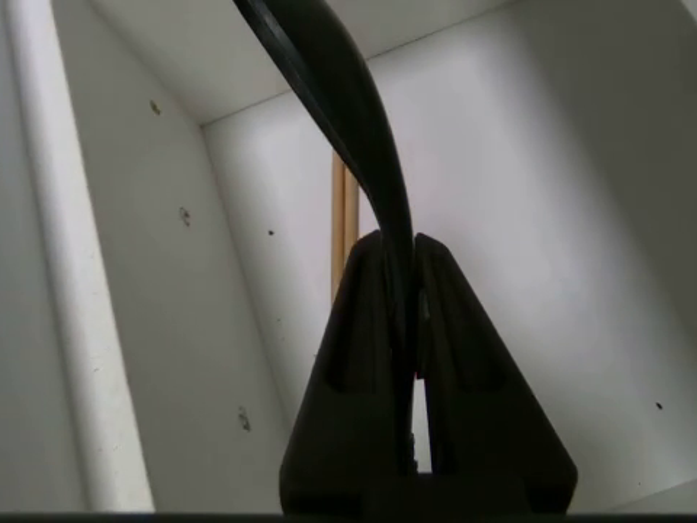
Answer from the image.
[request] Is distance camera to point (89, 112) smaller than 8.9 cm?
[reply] No.
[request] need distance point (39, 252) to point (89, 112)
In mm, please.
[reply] About 59 mm.
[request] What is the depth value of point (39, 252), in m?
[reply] About 0.147 m.
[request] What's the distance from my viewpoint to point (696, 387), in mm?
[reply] About 222 mm.
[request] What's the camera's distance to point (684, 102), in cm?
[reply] About 25.4 cm.
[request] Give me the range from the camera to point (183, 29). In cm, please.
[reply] About 23.9 cm.
